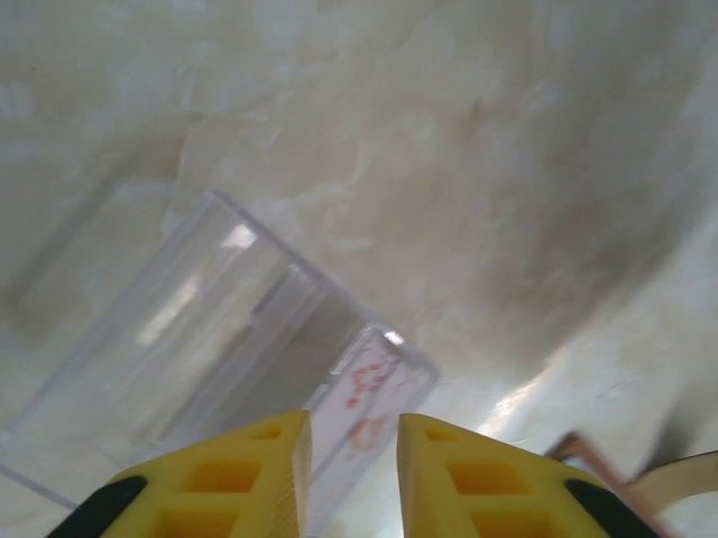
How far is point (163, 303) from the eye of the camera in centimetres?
19.0

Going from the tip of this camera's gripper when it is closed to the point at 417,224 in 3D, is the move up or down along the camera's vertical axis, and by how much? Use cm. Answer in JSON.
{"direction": "up", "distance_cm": 5.7}

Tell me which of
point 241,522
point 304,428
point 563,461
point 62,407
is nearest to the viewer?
point 241,522

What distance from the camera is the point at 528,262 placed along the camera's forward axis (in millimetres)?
212

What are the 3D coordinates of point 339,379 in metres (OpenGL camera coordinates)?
(-0.005, -0.047, -0.195)

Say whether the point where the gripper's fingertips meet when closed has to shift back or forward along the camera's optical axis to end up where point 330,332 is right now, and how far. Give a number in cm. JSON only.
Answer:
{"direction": "forward", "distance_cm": 10.6}

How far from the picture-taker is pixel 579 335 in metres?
0.216

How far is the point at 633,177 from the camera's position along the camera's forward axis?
0.721 ft

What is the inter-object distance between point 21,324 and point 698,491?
1.054 feet

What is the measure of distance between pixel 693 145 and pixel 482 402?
172 millimetres

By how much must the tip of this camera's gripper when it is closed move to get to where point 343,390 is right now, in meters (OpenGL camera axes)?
(-0.004, -0.018, -0.100)

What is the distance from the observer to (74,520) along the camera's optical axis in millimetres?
54

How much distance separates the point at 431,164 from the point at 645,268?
122 millimetres

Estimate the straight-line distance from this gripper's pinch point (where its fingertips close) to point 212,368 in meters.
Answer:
0.117

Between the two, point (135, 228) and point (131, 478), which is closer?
point (131, 478)

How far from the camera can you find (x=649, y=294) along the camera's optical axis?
221 millimetres

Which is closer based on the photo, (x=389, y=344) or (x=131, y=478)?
(x=131, y=478)

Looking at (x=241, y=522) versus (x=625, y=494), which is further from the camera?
(x=625, y=494)

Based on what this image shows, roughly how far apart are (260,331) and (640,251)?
191mm

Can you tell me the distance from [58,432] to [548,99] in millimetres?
269

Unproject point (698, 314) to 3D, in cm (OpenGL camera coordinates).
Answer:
(17.8, -2.1, -22.4)

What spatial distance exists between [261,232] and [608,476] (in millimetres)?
204

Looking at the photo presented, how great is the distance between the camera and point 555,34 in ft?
0.705

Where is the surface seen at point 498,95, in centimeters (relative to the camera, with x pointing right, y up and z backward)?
(7.1, 8.5, -21.1)

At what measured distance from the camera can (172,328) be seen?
191 mm

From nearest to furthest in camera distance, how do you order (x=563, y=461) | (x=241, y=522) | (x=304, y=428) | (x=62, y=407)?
(x=241, y=522), (x=304, y=428), (x=62, y=407), (x=563, y=461)

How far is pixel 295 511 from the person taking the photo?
75 mm
